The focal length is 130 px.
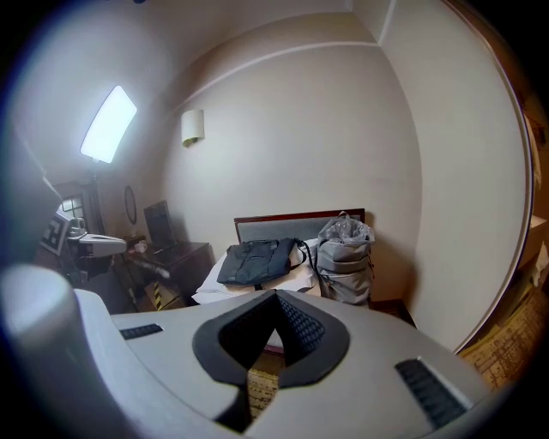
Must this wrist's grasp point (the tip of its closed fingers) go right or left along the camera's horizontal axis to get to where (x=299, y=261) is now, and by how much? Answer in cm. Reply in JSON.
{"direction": "right", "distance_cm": 13.2}

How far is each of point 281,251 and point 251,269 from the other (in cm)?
18.9

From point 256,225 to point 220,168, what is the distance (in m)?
0.55

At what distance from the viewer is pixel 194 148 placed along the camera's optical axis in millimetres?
976

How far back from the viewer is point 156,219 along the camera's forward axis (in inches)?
42.24

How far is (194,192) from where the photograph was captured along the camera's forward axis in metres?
1.09

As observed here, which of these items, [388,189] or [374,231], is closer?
[388,189]

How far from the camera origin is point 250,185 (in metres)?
0.89

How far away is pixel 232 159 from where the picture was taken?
2.890 feet

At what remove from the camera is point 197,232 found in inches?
47.38

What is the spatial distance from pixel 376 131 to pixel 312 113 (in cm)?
40.2

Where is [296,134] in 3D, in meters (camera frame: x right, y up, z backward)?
(0.130, 0.549, -0.710)

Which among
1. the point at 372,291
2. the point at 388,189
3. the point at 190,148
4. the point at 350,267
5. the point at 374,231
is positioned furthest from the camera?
the point at 190,148

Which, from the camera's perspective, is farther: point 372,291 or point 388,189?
point 372,291

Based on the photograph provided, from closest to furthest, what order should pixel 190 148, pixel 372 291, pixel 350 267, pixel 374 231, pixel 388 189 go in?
1. pixel 350 267
2. pixel 388 189
3. pixel 374 231
4. pixel 372 291
5. pixel 190 148

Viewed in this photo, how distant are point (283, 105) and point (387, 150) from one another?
0.71 m

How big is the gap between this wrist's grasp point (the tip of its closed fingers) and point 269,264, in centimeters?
53.3

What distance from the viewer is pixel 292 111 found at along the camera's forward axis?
67.6 centimetres

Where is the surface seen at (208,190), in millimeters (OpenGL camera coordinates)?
(-578, 271, -1023)

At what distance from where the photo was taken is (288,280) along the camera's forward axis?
58.4 centimetres

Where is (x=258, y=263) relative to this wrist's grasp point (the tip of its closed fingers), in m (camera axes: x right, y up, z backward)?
(-0.084, -0.171, -0.573)

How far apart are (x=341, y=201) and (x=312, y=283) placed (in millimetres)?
505

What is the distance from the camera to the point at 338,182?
71.2cm

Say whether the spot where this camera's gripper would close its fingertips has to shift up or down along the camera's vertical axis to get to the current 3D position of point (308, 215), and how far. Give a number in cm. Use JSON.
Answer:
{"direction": "up", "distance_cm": 9.5}

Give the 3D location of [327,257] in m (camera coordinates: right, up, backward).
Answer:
(0.228, -0.156, -0.537)

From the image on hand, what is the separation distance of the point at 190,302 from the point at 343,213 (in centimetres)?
139.7

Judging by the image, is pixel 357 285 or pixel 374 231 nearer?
pixel 357 285
